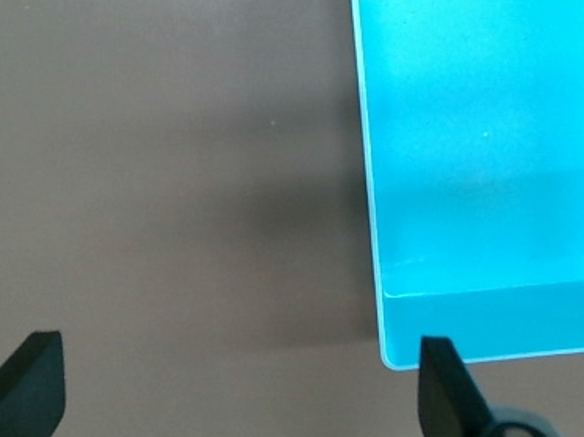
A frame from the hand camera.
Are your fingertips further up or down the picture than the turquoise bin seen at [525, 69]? Down.
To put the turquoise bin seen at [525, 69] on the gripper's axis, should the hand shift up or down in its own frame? Up.
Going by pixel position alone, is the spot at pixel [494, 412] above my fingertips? No.
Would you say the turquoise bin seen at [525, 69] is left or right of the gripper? Right.
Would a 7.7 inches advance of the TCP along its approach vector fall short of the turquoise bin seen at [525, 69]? Yes.
